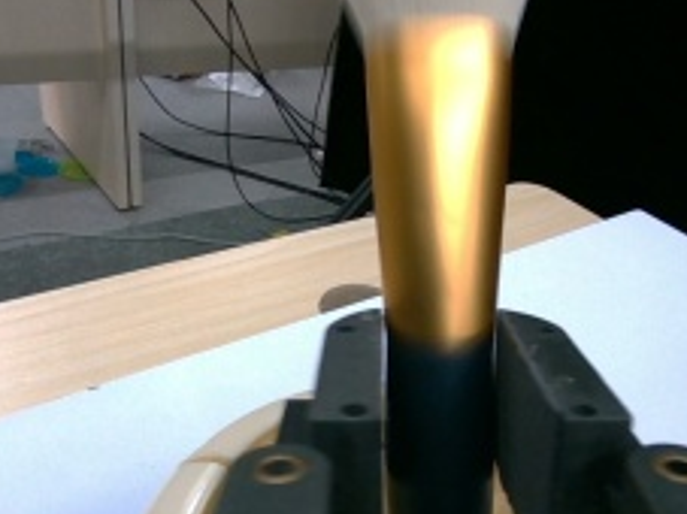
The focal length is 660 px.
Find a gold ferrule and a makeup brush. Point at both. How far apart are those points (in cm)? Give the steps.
Gold ferrule: pixel (437, 61), depth ≈ 8.4 cm
Makeup brush: pixel (434, 7), depth ≈ 8.6 cm
Difference in the image plane ≈ 0.8 cm
Depth difference = 8.6 - 8.4 = 0.2 cm
Distance = √(difference in the image plane² + depth difference²) = √(0.8² + 0.2²) = 0.8 cm
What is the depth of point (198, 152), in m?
1.94
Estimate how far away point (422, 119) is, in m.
0.09
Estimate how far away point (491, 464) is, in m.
0.10
